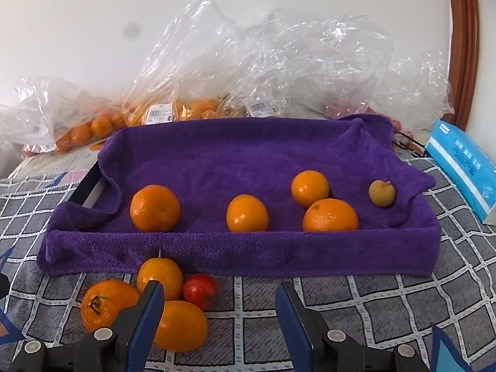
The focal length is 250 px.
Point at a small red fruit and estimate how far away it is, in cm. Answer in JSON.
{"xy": [200, 290], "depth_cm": 14.9}
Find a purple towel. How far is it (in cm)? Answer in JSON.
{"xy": [209, 162], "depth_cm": 28.2}
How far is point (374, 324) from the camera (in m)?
0.133
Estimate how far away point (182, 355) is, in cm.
13.4
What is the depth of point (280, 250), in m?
0.155
